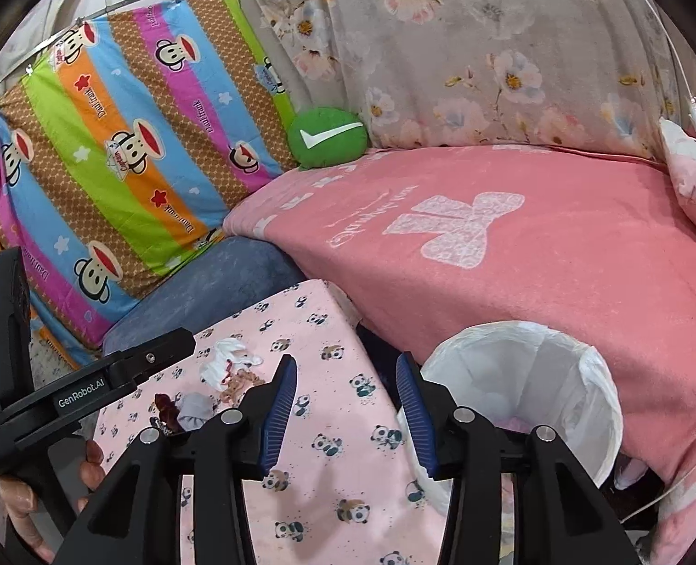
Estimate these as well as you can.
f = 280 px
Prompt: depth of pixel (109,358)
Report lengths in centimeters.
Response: 8.9 cm.

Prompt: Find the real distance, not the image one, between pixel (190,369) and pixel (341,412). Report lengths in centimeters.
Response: 33.0 cm.

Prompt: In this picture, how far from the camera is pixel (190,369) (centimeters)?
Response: 46.8 cm.

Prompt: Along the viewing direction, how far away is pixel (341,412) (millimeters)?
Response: 319 mm.

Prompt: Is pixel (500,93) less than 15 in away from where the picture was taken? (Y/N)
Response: N.

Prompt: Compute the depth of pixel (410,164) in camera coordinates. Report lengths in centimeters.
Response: 83.9 cm.

